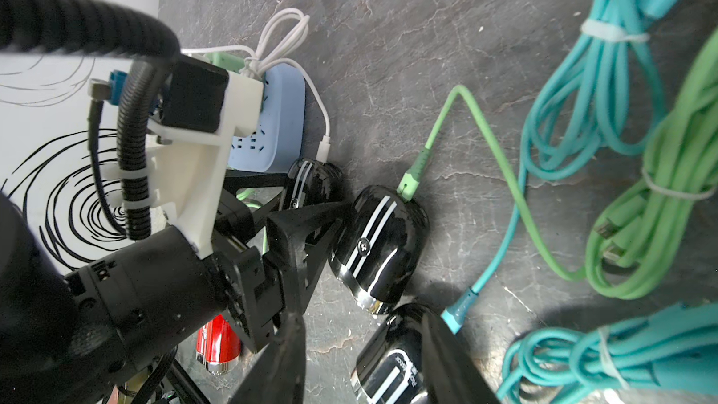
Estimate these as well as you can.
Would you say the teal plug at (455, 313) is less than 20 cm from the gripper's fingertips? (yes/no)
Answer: Yes
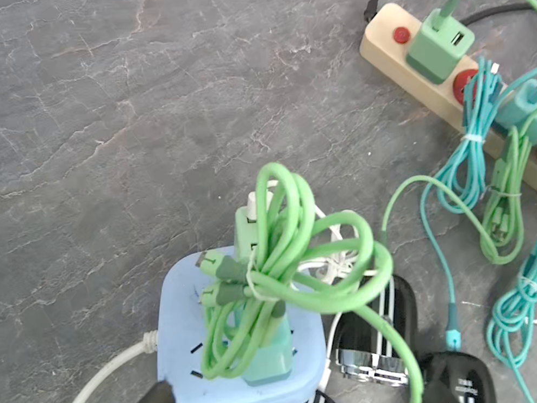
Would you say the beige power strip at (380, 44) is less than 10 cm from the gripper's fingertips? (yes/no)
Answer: No
